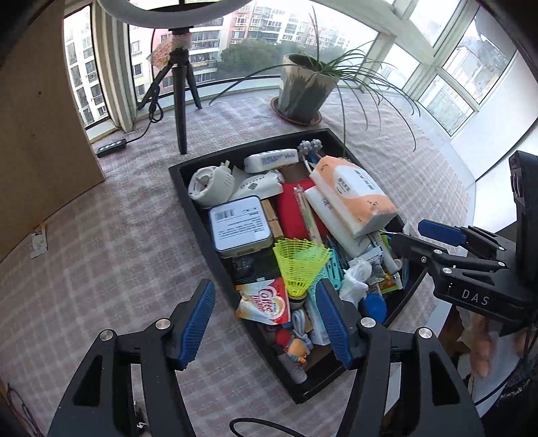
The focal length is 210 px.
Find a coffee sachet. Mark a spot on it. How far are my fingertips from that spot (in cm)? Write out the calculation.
Where the fingertips would meet: pixel (266, 280), depth ≈ 13.1 cm
Coffee sachet: pixel (266, 301), depth ≈ 21.4 cm
Ahead = object depth − fingertip depth = 21.4 − 13.1 = 8.3 cm
Right of the fingertips ≈ 0.0 cm
Down from the fingertips ≈ 4.7 cm
Distance = √(ahead² + right² + down²) = √(8.3² + 0.0² + 4.7²) = 9.5 cm
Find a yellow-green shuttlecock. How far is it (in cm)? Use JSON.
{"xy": [299, 266], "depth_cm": 22.5}
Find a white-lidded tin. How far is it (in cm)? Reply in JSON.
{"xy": [240, 223], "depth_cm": 25.1}
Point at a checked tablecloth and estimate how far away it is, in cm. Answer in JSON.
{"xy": [118, 235], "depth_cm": 25.4}
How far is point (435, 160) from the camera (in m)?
0.628
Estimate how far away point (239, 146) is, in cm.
31.5
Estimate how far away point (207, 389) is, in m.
0.197
